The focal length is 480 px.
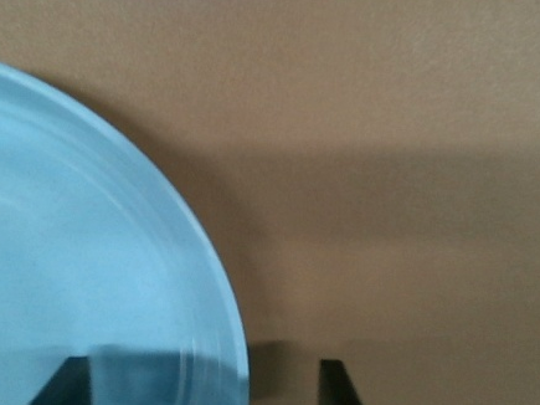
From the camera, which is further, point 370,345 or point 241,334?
point 370,345

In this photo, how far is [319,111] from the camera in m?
0.151

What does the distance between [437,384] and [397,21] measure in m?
0.123

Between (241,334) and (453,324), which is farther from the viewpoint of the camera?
(453,324)

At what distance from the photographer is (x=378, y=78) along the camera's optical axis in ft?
0.496

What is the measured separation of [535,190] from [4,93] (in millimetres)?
166

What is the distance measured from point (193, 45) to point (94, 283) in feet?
0.263

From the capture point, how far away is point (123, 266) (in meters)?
0.149

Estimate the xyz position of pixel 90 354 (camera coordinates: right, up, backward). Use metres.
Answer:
(-0.059, -0.050, -0.153)

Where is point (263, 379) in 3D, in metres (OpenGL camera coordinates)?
(-0.002, -0.061, -0.165)

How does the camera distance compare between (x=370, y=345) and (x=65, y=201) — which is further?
(x=370, y=345)

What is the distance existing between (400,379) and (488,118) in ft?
0.305

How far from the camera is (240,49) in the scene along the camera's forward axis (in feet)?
0.476

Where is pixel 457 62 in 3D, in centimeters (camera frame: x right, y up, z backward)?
(5.8, 4.4, -15.3)

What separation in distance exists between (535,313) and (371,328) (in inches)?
2.28

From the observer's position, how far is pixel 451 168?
0.159 m

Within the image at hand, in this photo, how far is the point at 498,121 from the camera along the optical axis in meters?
0.158

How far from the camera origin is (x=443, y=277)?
0.165 meters

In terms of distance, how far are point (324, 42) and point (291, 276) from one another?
0.245 ft

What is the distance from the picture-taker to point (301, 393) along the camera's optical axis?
0.168 meters

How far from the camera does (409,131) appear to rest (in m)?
0.155
